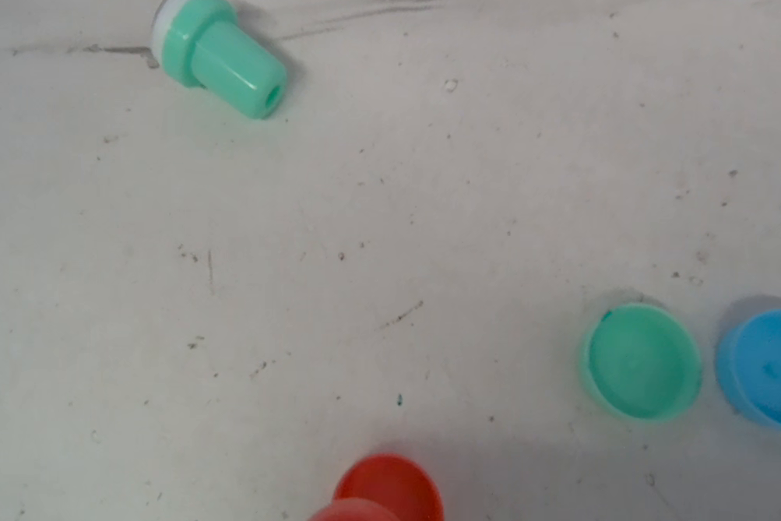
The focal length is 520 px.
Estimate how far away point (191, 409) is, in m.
0.141
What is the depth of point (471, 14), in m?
0.164
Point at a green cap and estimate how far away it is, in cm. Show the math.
Pixel: (205, 49)
Edges: (192, 87), (240, 29)
Apparent span = √((240 − 192)² + (87 − 29)²) = 75 px
Real span ≈ 2.1 cm
Distance = focal length × real span ÷ apparent span = 520 × 2.1 ÷ 75 = 14.6 cm
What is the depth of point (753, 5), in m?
0.156
